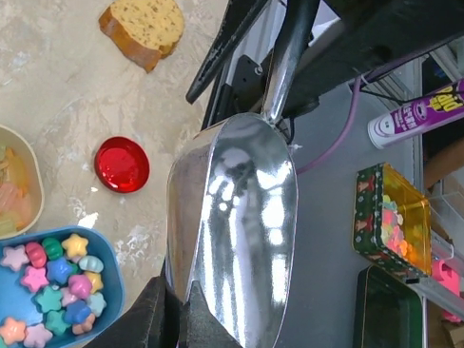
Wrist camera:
Q1. If the wrist turned the camera away from the red disc, would it be turning left or right?
A1. Right.

Q2. If the pink star candy at pixel (15, 257) were moved slightly rightward in the frame, would it get farther from the red disc in the image?
A2. No.

Q3. Scanning this photo from top to bottom, which do you reach first, the red disc or the pink star candy at pixel (15, 257)?
A3. The red disc.

